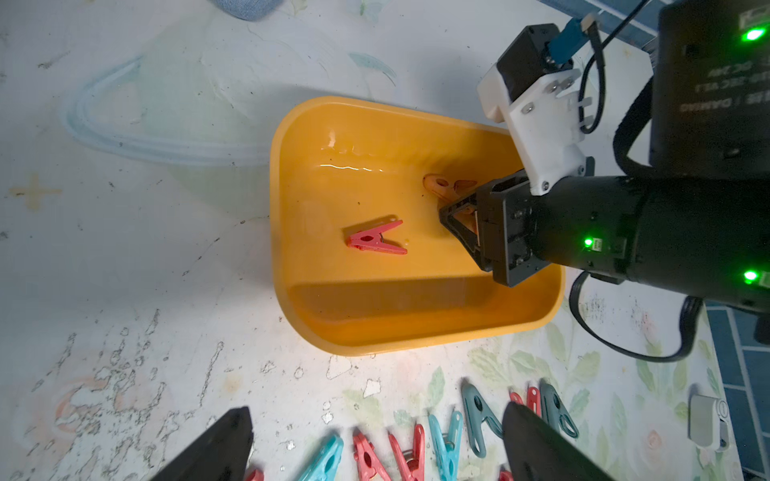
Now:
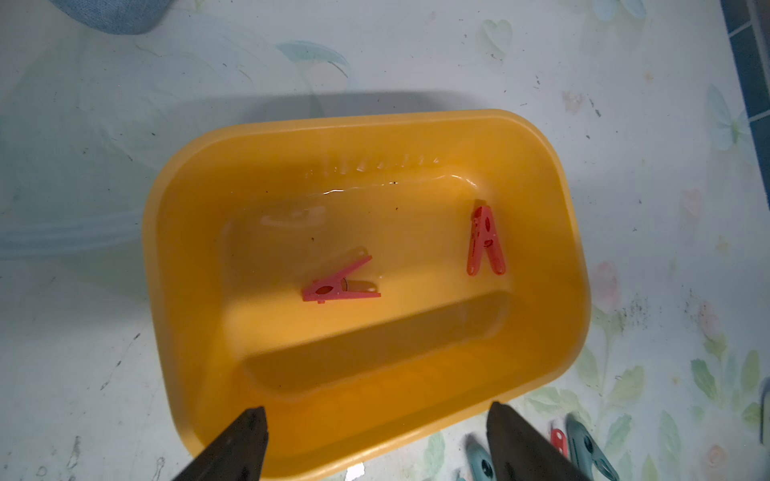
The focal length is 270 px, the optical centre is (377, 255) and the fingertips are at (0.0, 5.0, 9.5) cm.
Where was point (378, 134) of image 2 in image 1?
[427, 124]
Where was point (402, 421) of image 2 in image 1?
[407, 336]
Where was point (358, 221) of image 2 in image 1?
[394, 196]
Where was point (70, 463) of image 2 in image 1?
[148, 330]
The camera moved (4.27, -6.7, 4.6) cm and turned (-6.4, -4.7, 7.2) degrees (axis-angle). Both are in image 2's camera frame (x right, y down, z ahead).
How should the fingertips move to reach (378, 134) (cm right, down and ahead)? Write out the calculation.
Same point in image 1: (427, 124)
Lens distortion: small
With the camera's turn undone = (427, 124) rotated by (6.4, 4.7, -7.2) degrees = (434, 74)
Disparity in y = 74 - 134 = -60 px
Pixels from centre = 74 - 255 = -181 px
Depth = (focal length · move down - pixels from centre · move ahead) / disparity = (270 · (-6.7) - (-181) · 4.6) / (-60) = (-1809 - (-832.6)) / (-60) = -976.4 / (-60) = 16.3 cm
Right of the camera ≈ 0.1 cm
Down from the camera ≈ -6.9 cm
Offset = (right, down, depth) - fingertips = (0.1, -6.9, 16.3) - (0.0, 5.0, 9.5) = (0.1, -11.9, 6.8) cm
Between the fingers? no
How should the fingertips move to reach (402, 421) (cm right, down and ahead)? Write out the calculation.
Same point in image 1: (407, 336)
Lens distortion: small
With the camera's turn undone = (407, 336) rotated by (6.4, 4.7, -7.2) degrees = (437, 299)
Disparity in y = 299 - 421 = -122 px
Pixels from centre = 299 - 255 = 44 px
Depth = (focal length · move down - pixels from centre · move ahead) / disparity = (270 · (-6.7) - 44 · 4.6) / (-122) = (-1809 - 202.4) / (-122) = -2011.4 / (-122) = 16.5 cm
Right of the camera ≈ 1.5 cm
Down from the camera ≈ 9.5 cm
Offset = (right, down, depth) - fingertips = (1.5, 9.5, 16.5) - (0.0, 5.0, 9.5) = (1.5, 4.5, 7.0) cm
Between the fingers? no
